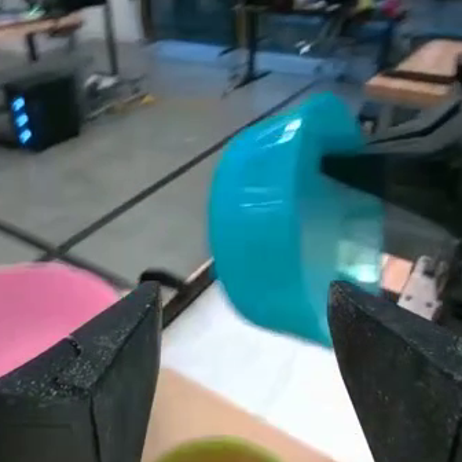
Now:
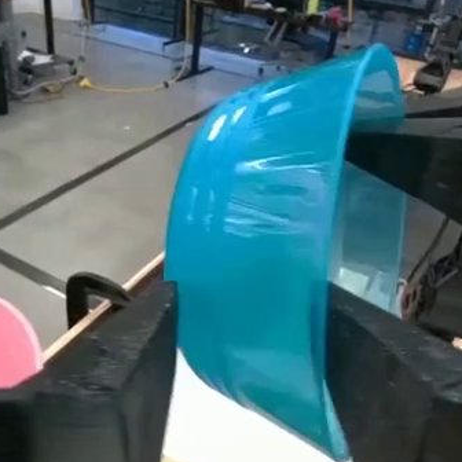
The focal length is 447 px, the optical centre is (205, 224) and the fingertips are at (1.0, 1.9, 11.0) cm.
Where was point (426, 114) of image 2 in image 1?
[382, 141]
